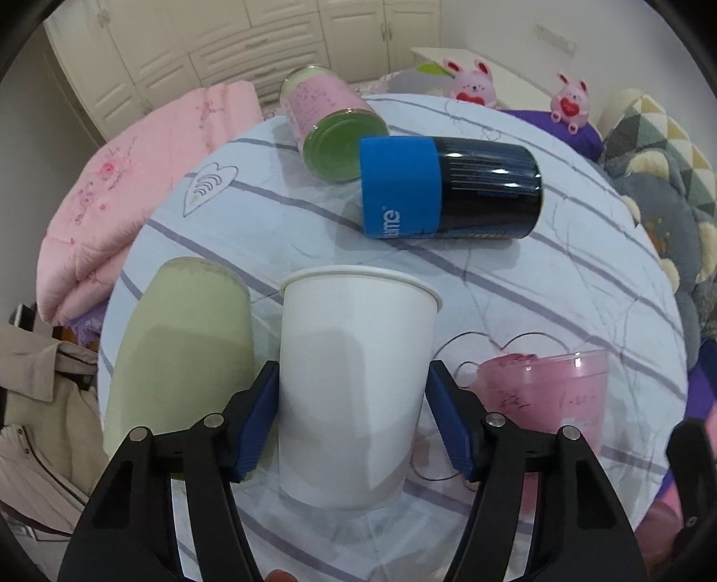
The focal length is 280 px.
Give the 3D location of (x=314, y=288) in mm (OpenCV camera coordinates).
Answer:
(-13, -2, 95)

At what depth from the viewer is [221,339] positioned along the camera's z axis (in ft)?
0.358

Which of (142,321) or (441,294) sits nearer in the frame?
(142,321)

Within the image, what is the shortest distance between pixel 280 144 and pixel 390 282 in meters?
0.219

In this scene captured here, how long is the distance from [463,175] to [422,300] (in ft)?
0.249

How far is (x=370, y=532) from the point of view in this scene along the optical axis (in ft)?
0.334

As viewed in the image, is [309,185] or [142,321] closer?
[142,321]

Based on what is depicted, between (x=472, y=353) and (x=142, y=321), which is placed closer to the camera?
(x=142, y=321)

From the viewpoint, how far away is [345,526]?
4.11 inches

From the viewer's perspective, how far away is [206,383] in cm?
9.4

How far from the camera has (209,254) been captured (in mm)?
186

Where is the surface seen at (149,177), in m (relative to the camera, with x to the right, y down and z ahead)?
(-0.557, -0.323, 0.553)

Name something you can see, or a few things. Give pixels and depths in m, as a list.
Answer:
- pale green cup (184, 349): 0.095 m
- blue sleeve (401, 183): 0.129 m
- round counter (560, 287): 0.147 m
- white paper cup (359, 372): 0.088 m

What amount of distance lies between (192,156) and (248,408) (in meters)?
0.770

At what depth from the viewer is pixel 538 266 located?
0.156 m

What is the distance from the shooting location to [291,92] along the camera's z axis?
0.188 meters

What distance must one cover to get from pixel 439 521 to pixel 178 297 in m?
0.168

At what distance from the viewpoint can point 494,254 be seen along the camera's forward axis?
163 millimetres
